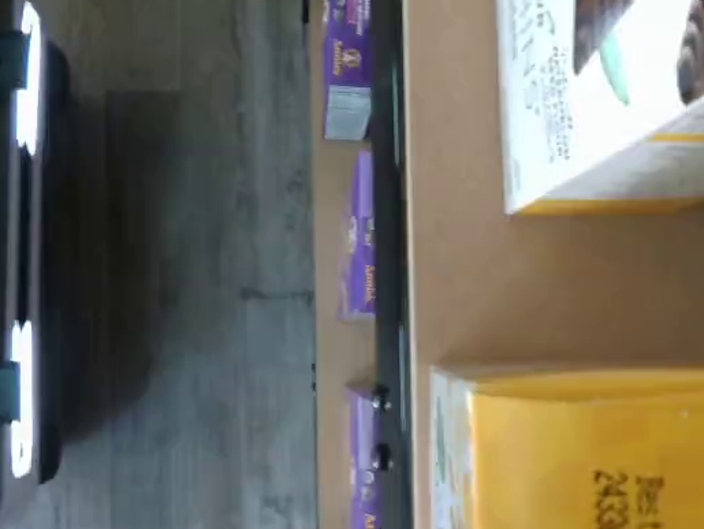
> Along the viewing direction, how far away is the cookie carton at (655,51) in centimetres? No need to be exact.
14 centimeters
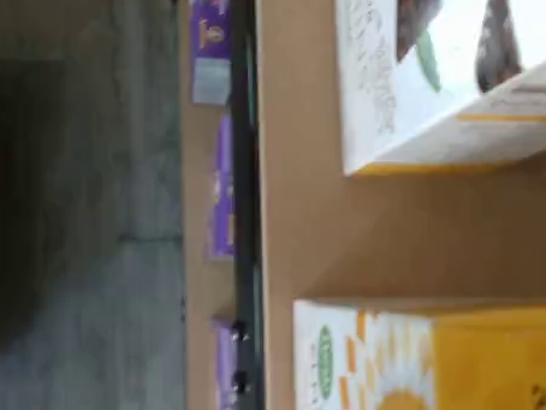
> Along the viewing direction, how far away is the spot at (135,297) in centimetres? No need to be exact.
95 centimeters
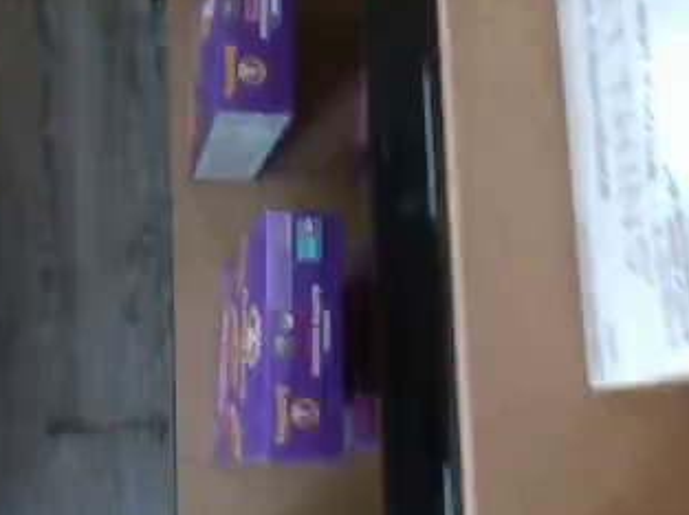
> Along the viewing direction, how far away is the tan shelf board at (505,287) in centimetres? No need to be exact.
30 centimeters
